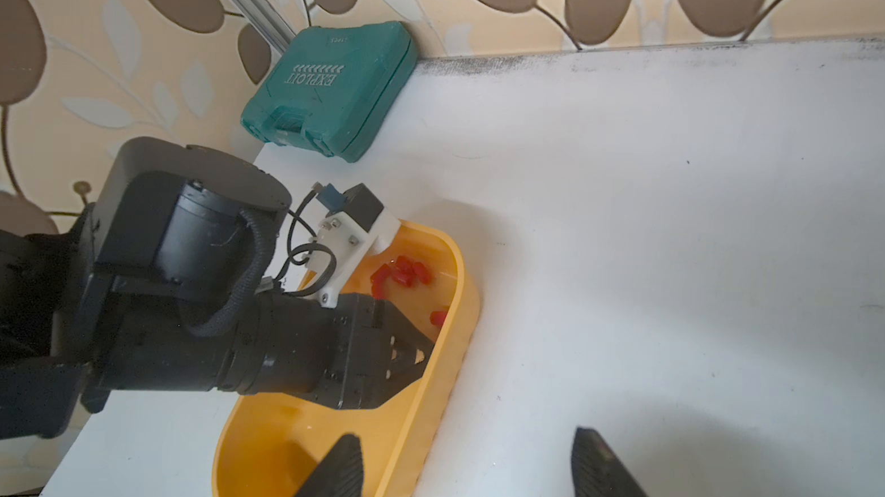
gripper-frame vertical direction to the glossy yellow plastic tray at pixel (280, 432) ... down
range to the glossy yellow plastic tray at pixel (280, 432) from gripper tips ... 12 inches
